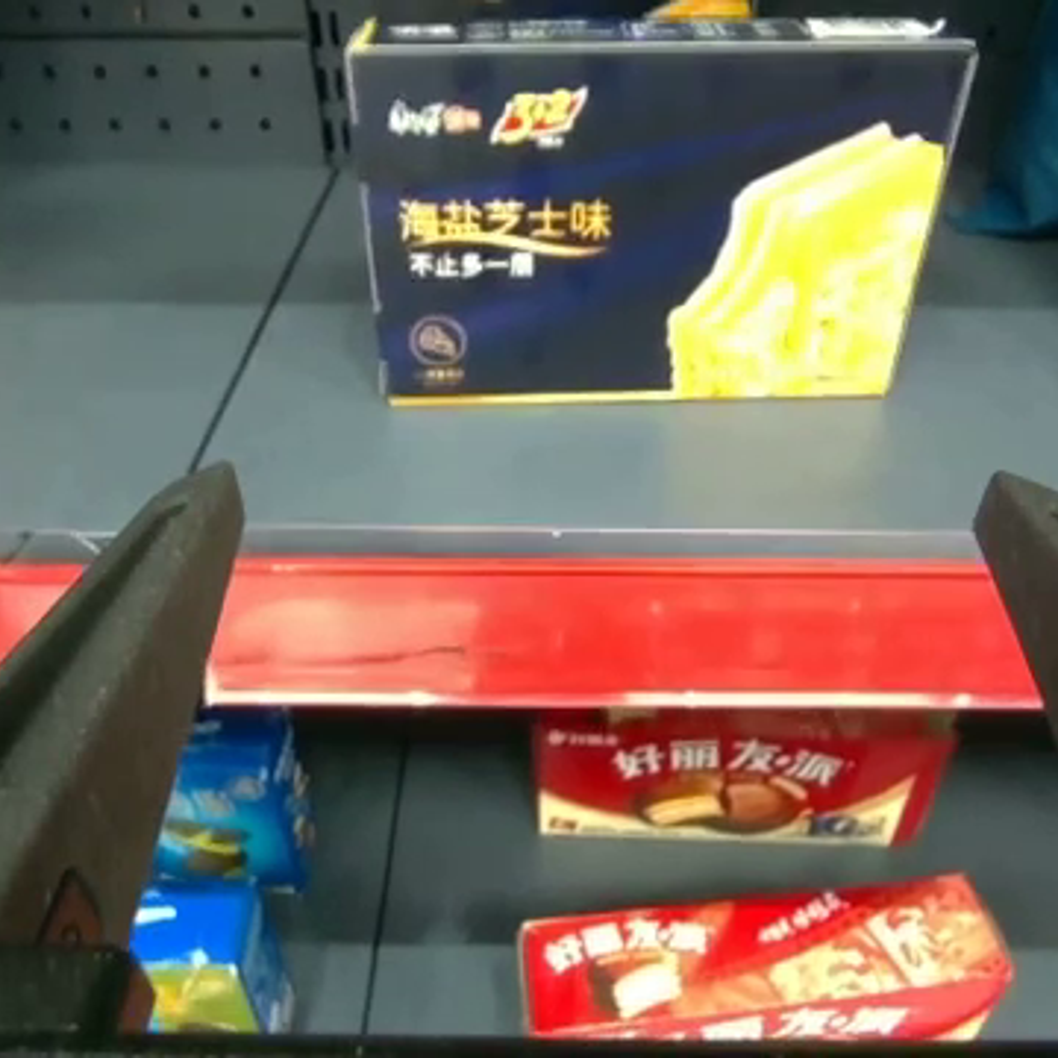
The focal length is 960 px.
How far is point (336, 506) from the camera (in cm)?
25.9
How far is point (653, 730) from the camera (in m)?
0.573
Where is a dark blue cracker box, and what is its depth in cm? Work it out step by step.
Location: (653, 186)
Opposite edges: (367, 213), (937, 207)
Apparent size = sqrt((937 - 367)^2 + (213 - 207)^2) = 570 px
Real size ≈ 15.6 cm
Distance from the camera = focal length * real size / apparent size = 960 * 15.6 / 570 = 26.3 cm
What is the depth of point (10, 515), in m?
0.257
